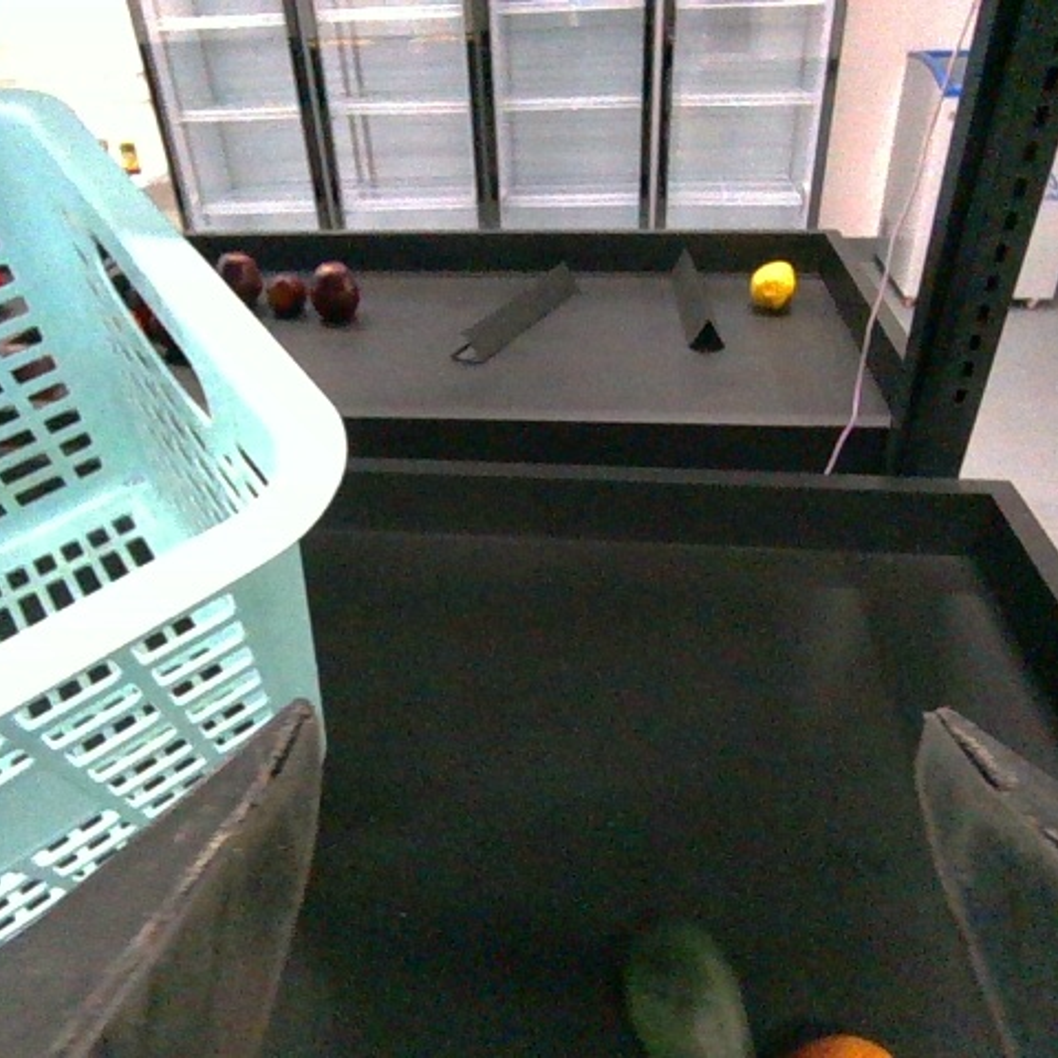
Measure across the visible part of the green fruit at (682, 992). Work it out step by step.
True size ≈ 6.0 cm
Endpoints: (624, 998), (740, 987)
Apparent size = √((740 − 624)² + (998 − 987)²) = 117 px
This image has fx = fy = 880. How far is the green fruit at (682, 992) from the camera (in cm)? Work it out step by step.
Distance from the camera = focal length × true size / apparent size = 880 × 6.0 / 117 = 45.1 cm
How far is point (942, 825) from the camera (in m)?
0.094
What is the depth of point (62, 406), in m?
0.405
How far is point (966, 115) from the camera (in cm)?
67.7
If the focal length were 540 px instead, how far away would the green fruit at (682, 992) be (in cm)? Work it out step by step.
Distance from the camera = focal length × true size / apparent size = 540 × 6.0 / 117 = 27.7 cm
